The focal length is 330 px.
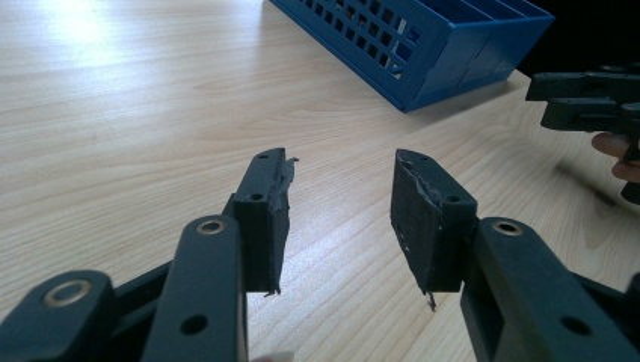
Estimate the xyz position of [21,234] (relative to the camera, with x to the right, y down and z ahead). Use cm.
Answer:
(-14.0, 2.5, 15.2)

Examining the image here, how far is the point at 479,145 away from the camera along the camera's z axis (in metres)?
0.32

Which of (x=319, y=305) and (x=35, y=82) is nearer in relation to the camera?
(x=319, y=305)

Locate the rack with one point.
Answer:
(421, 46)

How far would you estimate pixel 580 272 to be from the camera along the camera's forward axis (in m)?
0.24

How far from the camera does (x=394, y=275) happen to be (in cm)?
19.5

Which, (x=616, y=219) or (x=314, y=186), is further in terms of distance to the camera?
(x=616, y=219)

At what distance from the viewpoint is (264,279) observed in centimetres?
8.5

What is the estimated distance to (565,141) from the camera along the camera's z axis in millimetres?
384

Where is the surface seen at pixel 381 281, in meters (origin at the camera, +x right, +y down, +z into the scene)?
(0.035, 0.058, 0.190)

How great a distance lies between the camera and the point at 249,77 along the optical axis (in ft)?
0.95

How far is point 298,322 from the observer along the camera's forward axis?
161 millimetres

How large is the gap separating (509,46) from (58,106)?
0.43 meters

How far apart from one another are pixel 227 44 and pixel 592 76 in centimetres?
33.2

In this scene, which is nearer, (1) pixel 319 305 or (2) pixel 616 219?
(1) pixel 319 305

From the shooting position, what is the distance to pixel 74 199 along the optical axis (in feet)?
0.56

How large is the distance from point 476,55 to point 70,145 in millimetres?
354

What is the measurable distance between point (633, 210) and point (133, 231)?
0.43 metres
